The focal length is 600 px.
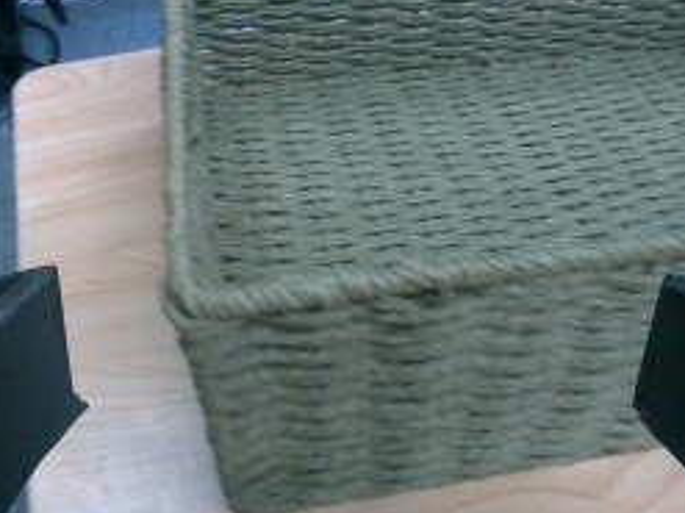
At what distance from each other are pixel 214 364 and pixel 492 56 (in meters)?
0.333

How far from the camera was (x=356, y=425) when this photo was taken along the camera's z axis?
181mm

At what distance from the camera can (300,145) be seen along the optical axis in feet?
1.141

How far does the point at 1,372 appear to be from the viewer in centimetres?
6.9

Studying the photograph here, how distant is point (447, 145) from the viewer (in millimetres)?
356

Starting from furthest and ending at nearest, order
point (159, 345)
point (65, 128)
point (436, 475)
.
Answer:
point (65, 128), point (159, 345), point (436, 475)

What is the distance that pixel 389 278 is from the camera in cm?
14.3

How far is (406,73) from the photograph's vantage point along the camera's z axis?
399 mm

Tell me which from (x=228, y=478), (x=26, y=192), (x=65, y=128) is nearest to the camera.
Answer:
(x=228, y=478)

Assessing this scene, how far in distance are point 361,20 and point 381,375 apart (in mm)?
266

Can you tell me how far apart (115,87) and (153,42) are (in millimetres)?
1302

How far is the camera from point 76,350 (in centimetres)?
25.3

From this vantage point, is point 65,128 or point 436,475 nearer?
point 436,475

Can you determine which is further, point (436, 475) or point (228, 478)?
point (436, 475)

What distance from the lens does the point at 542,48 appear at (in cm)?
41.1

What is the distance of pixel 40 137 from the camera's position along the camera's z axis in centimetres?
34.6

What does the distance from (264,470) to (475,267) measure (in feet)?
0.315

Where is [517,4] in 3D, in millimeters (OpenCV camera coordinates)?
(107, -155, 384)

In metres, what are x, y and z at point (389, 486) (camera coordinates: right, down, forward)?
(0.017, 0.083, 0.216)

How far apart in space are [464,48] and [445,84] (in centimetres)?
2.6

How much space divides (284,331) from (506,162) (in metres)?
0.241

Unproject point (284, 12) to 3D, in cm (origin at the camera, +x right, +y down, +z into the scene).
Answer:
(-3.4, -14.0, 34.8)

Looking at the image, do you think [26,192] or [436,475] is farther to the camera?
[26,192]
